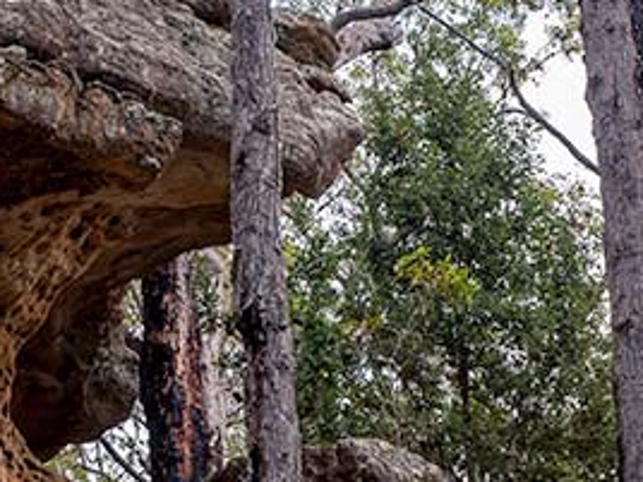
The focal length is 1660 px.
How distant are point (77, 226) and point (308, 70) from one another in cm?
262

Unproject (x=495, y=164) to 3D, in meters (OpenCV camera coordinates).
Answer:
(1.72, -0.77, 17.03)

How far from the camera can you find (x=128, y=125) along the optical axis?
10.4 metres

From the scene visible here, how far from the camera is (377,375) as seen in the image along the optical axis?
16.1 m

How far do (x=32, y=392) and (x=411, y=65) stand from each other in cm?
844

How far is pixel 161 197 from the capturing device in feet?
39.1

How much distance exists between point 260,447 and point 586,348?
768cm

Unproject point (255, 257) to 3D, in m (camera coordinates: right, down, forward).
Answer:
(-0.38, 0.10, 9.53)

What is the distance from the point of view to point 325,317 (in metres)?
16.3

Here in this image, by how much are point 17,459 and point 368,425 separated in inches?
203

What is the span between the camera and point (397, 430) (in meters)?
15.9

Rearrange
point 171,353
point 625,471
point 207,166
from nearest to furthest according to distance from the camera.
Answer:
point 625,471 → point 207,166 → point 171,353

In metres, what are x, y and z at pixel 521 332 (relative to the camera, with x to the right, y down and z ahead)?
(1.87, 0.86, 16.07)

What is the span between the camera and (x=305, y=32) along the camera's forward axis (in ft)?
44.0

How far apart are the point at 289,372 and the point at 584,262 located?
27.6 ft

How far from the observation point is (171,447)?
51.8 ft

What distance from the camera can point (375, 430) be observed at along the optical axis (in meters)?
15.9

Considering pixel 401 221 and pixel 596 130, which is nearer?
pixel 596 130

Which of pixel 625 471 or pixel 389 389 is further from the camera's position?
pixel 389 389

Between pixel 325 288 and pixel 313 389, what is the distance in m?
1.28

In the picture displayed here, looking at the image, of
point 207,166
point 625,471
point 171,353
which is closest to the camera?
point 625,471

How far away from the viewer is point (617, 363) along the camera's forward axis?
9.28m
